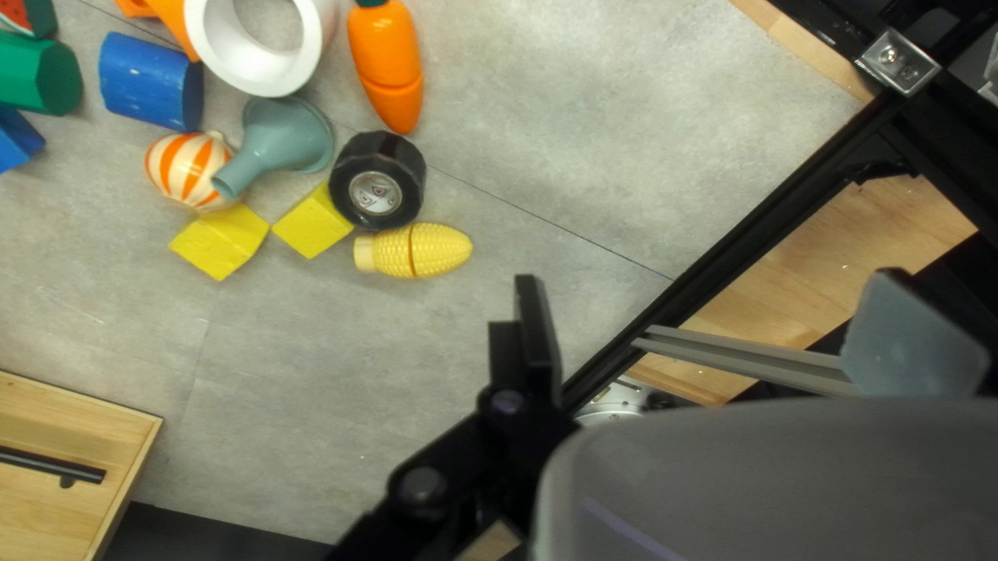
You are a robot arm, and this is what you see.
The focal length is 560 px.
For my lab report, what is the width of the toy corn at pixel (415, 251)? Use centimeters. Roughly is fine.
about 4 centimeters
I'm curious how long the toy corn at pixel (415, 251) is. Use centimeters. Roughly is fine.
about 8 centimeters
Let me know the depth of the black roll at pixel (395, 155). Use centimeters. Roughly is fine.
about 32 centimeters
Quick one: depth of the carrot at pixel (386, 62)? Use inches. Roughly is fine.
about 11 inches
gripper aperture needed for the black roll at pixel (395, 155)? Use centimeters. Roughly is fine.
about 6 centimeters
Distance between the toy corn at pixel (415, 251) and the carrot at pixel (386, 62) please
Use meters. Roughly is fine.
about 0.12 meters
